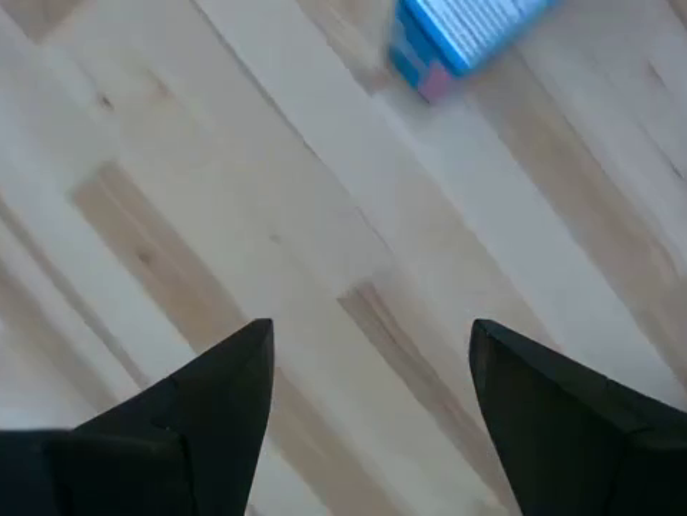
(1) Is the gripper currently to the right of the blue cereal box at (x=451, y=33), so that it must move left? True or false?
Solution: false
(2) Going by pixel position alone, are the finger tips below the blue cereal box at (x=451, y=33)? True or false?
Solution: true
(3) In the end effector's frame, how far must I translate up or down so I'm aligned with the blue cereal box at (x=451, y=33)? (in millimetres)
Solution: up: 77 millimetres
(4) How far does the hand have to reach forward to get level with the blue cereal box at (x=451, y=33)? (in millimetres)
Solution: 115 millimetres
